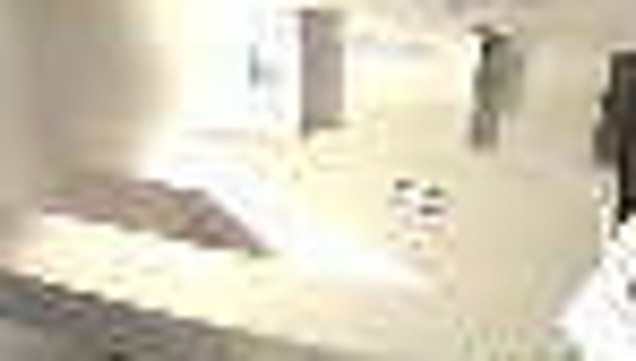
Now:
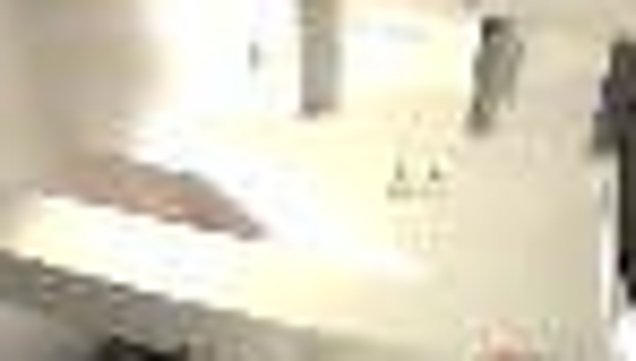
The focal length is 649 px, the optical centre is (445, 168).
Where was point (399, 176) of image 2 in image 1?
[401, 191]
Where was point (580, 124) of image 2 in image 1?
[580, 136]
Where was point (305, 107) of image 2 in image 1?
[306, 123]
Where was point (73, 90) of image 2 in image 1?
[75, 108]
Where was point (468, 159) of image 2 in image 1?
[470, 172]
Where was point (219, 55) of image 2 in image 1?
[221, 73]
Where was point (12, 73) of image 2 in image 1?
[13, 90]
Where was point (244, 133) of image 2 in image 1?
[247, 150]
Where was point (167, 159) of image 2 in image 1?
[170, 176]
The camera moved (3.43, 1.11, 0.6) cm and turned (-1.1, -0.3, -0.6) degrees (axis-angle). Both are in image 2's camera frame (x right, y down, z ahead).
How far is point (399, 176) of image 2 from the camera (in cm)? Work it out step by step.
In image 1: (401, 191)
Lens distortion: small
With the camera's turn undone = (401, 191) rotated by (1.1, 0.3, 0.6) degrees = (404, 178)
Parallax in x = 404 − 399 = 5 px, too small to triangulate
Depth ≈ 385.2 cm
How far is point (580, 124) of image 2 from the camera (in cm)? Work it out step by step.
In image 1: (580, 136)
Lens distortion: small
With the camera's turn undone = (580, 136) rotated by (1.1, 0.3, 0.6) degrees = (584, 125)
Parallax in x = 584 − 580 = 4 px, too small to triangulate
Depth ≈ 380.4 cm
